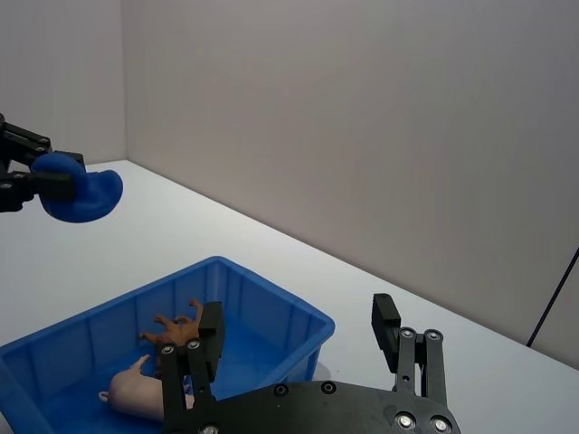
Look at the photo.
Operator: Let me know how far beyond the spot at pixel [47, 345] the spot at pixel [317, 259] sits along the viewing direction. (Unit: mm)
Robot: The spot at pixel [317, 259] sits 308 mm further back.
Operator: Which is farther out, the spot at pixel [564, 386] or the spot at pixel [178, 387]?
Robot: The spot at pixel [564, 386], it's more distant.
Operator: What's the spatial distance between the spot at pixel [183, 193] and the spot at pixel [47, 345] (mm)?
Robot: About 515 mm apart.
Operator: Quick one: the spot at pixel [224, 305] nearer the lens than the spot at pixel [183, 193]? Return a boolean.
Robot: true
